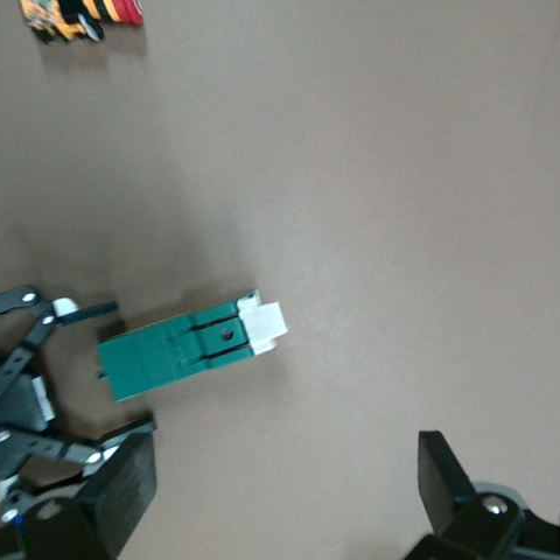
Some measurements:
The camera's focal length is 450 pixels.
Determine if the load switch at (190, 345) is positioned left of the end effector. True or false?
True.

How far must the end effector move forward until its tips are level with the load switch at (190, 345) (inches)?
6.3 in.

